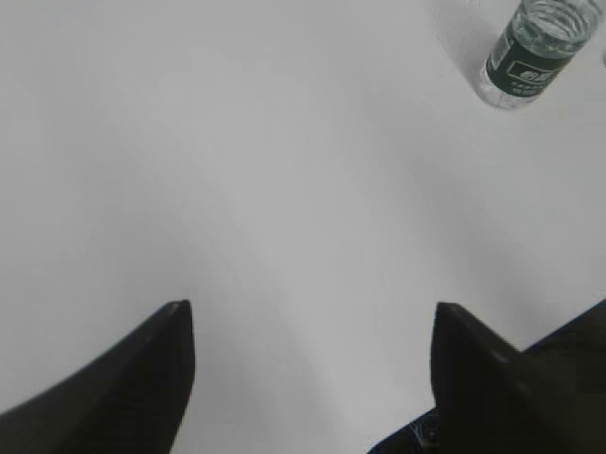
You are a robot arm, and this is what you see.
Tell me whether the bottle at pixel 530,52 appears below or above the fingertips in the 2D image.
Above.

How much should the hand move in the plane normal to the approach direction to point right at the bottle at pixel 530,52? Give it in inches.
Right 6.9 inches / up 2.2 inches.

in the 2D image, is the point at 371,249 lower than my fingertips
No.

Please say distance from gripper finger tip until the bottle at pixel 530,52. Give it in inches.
13.5 inches.

